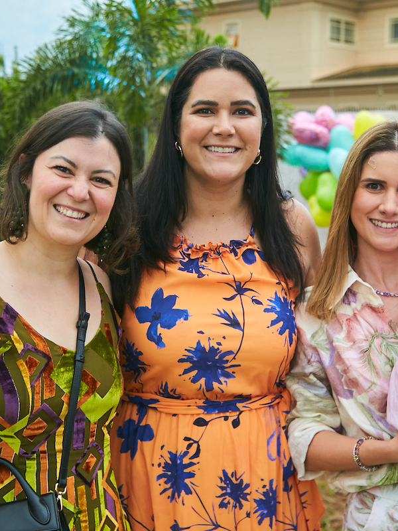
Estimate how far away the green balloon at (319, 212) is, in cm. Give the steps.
Endpoints: (312, 195), (327, 226)
Physical size ≈ 40.9 cm
Size in the image = sqrt((327 - 312)^2 + (226 - 195)^2) = 34 px
Focal length ≈ 630 px
Distance = focal length * physical size / size in the image = 630 * 40.9 / 34 = 757.9 cm
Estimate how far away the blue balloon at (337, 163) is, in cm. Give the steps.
Endpoints: (347, 150), (336, 178)
Physical size ≈ 33.9 cm
Size in the image = sqrt((347 - 336)^2 + (178 - 150)^2) = 30 px
Distance = focal length * physical size / size in the image = 630 * 33.9 / 30 = 711.9 cm
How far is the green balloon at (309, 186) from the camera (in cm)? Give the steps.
Endpoints: (311, 170), (305, 198)
Physical size ≈ 35.3 cm
Size in the image = sqrt((311 - 305)^2 + (198 - 170)^2) = 29 px
Distance = focal length * physical size / size in the image = 630 * 35.3 / 29 = 766.9 cm
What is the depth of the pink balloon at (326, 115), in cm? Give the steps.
Endpoints: (315, 113), (336, 123)
Physical size ≈ 28.8 cm
Size in the image = sqrt((336 - 315)^2 + (123 - 113)^2) = 23 px
Distance = focal length * physical size / size in the image = 630 * 28.8 / 23 = 788.9 cm
